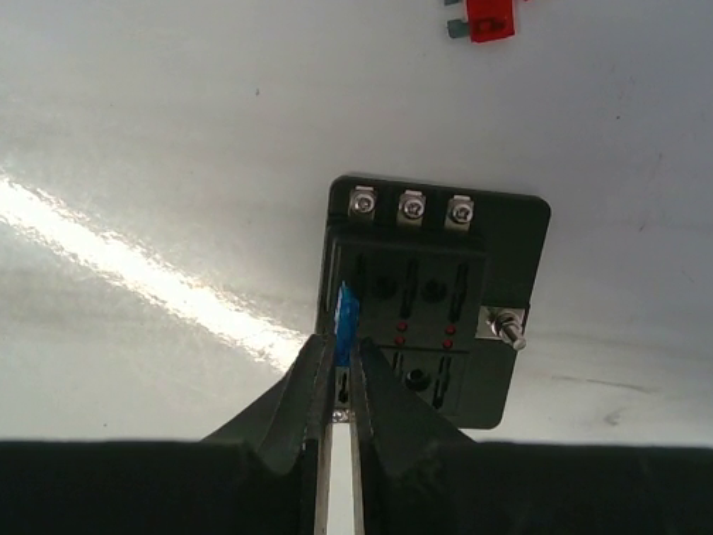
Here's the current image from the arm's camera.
Question: Tell me the distance from the camera to the counter @ (109, 108). Answer in inches.
Answer: 6.3 inches.

Question: From where this photo was taken, how far away is the blue fuse @ (345, 317)? Answer in inches.
Answer: 5.8 inches.

Question: From the camera, how far is pixel (459, 413)? Answer in inches.
Answer: 7.1 inches.

Question: Which one is deeper in the image, pixel (171, 486) or pixel (268, 173)?
Answer: Pixel (268, 173).

Question: Tell me how far into the scene pixel (545, 249) sits, measured from the camera. Answer in inches.
Answer: 7.3 inches.

Question: What's the distance to pixel (23, 126) from the camera position? Answer in inches.
Answer: 6.3 inches.

Question: For this image, determine the depth of pixel (232, 191). Answer in inches.
Answer: 6.7 inches.

